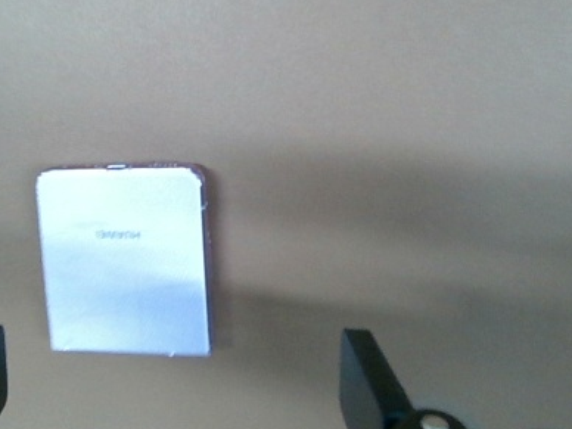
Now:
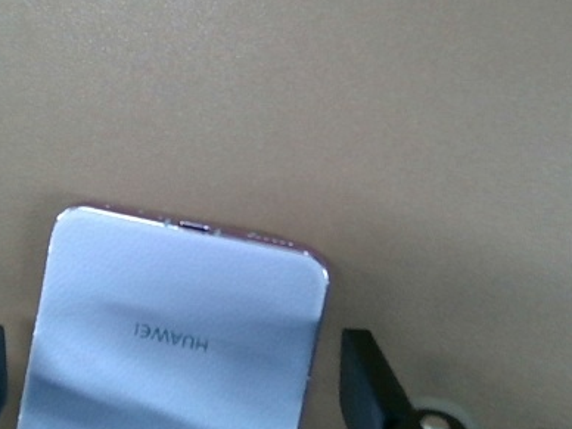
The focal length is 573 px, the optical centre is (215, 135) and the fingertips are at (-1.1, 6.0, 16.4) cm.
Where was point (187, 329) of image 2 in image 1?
[126, 228]
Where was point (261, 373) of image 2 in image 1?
[175, 244]
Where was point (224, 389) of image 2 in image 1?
[156, 258]
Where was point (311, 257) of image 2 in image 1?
[189, 169]
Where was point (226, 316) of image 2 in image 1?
[146, 215]
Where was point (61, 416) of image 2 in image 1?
[69, 292]
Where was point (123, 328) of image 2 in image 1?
[89, 235]
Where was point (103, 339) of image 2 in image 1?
[81, 244]
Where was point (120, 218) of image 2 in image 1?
[72, 172]
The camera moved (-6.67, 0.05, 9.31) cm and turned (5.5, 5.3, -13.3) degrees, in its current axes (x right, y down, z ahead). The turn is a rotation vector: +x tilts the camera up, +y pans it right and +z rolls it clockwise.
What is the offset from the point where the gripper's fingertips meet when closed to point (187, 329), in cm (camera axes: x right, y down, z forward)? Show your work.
Match in image 1: (126, 228)
Lens distortion: small
With the camera's turn undone = (126, 228) rotated by (-5.5, -5.3, 13.3) degrees = (42, 257)
Parallax in x = 42 - 187 = -145 px
Pixels from centre = 42 - 215 = -173 px
Depth = (focal length * move right - pixels from centre * move ahead) / parallax = (573 * (-6.67) - (-173) * 9.31) / (-145) = (-3821.91 - (-1610.63)) / (-145) = -2211.28 / (-145) = 15.3 cm
Right of the camera = (x - centre x) * depth / focal length = (187 - 215) * 15.3 / 573 = -0.7 cm
Down from the camera = (y - centre y) * depth / focal length = (329 - 135) * 15.3 / 573 = 5.2 cm
Offset = (right, down, depth) - fingertips = (-0.7, 5.2, 15.3) - (-1.1, 6.0, 16.4) = (0.4, -0.8, -1.1) cm
Between the fingers? yes
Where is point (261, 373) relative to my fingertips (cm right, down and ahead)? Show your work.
Match in image 1: (175, 244)
Lens distortion: small
With the camera's turn undone = (175, 244) rotated by (-5.5, -5.3, 13.3) degrees = (89, 285)
Parallax in x = 89 - 261 = -172 px
Pixels from centre = 89 - 215 = -126 px
Depth = (focal length * move right - pixels from centre * move ahead) / parallax = (573 * (-6.67) - (-126) * 9.31) / (-172) = (-3821.91 - (-1173.06)) / (-172) = -2648.85 / (-172) = 15.4 cm
Right of the camera = (x - centre x) * depth / focal length = (261 - 215) * 15.4 / 573 = 1.2 cm
Down from the camera = (y - centre y) * depth / focal length = (373 - 135) * 15.4 / 573 = 6.4 cm
Offset = (right, down, depth) - fingertips = (1.2, 6.4, 15.4) - (-1.1, 6.0, 16.4) = (2.3, 0.4, -1.0) cm
Between the fingers? maybe
